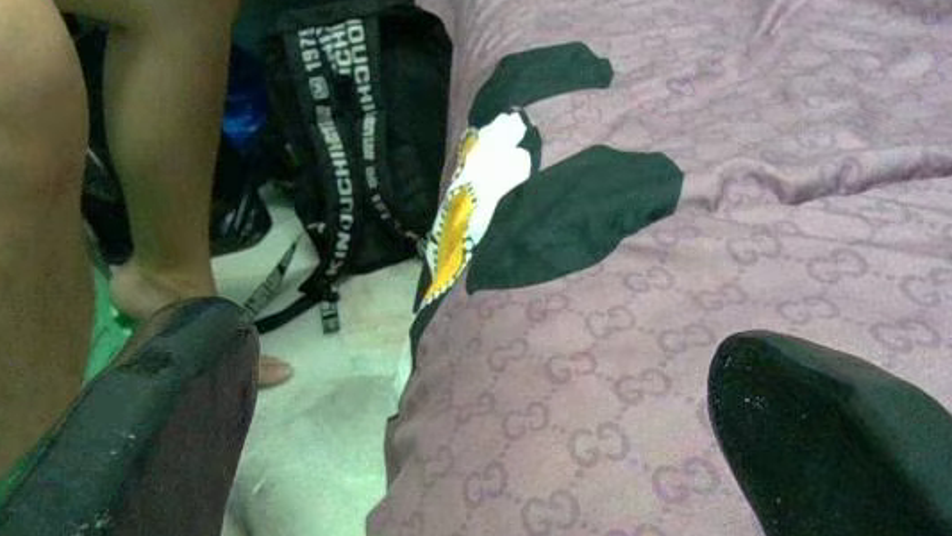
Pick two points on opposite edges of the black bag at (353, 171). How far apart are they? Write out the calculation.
True span ≈ 36.5 cm
Edge pixels: (350, 271), (359, 0)
Span in the image = √((359 - 350)² + (271 - 0)²) = 271 px
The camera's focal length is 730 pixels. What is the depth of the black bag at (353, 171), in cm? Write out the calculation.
Depth = focal length × true span / span in the image = 730 × 36.5 / 271 = 98.3 cm
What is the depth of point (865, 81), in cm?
34.0
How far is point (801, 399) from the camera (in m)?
0.080
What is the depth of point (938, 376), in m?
0.182
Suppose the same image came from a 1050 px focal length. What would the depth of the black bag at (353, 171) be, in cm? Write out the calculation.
Depth = focal length × true span / span in the image = 1050 × 36.5 / 271 = 141.4 cm
